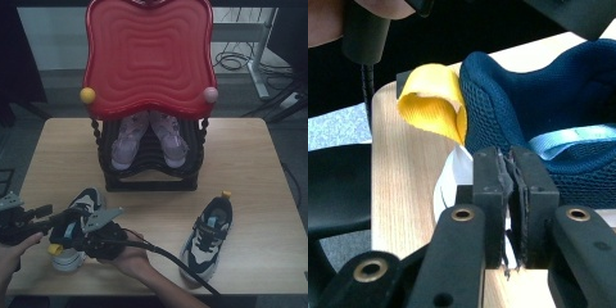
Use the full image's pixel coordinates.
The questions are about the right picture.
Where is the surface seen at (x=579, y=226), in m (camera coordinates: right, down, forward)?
(0.027, 0.017, 0.063)

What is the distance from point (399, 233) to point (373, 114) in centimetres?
13.5

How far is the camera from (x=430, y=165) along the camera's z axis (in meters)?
0.219

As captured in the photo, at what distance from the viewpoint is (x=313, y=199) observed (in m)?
0.239

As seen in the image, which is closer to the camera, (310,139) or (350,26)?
(350,26)

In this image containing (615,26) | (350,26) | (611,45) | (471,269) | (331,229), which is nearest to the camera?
(471,269)

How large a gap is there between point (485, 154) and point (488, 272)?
0.092 metres

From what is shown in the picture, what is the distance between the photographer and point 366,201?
0.231 meters

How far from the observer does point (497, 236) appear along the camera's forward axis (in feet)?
0.247

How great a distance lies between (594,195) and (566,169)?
0.069 feet

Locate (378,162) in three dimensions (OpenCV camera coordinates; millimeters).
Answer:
(-69, 7, 234)

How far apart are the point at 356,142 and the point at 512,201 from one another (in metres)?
1.219

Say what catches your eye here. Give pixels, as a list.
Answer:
- shoe (593,96)

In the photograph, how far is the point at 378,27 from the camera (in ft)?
0.552

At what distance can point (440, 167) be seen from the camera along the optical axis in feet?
0.710

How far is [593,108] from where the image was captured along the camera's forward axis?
0.549 feet

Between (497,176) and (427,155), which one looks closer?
(497,176)

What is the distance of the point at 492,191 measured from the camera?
2.98 inches
